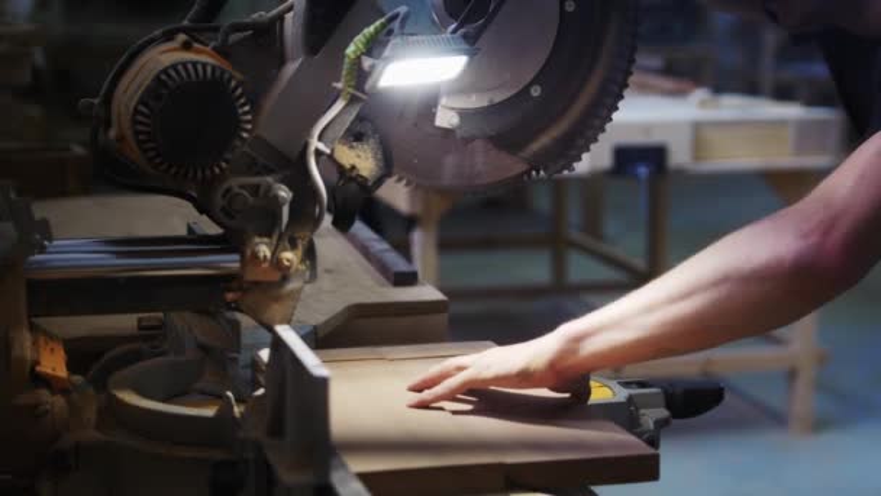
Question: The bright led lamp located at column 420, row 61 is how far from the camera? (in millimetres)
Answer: 2347 mm

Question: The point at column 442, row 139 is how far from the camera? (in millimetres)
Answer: 2552 mm

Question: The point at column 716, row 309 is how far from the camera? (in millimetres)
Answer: 2292 mm

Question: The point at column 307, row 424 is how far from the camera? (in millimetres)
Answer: 2120 mm

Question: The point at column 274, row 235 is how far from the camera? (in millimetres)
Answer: 2399 mm

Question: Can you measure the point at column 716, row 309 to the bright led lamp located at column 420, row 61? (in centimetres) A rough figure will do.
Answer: 47 cm

